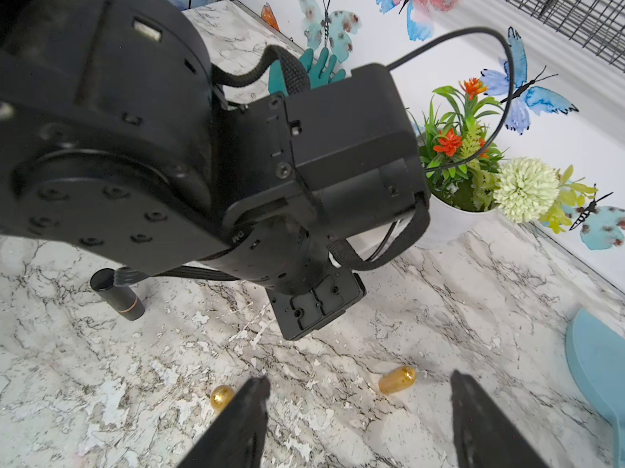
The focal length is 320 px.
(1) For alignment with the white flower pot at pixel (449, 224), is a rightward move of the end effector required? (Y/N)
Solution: Y
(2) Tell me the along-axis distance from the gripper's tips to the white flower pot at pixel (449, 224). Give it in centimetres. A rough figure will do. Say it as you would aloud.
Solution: twenty-seven centimetres
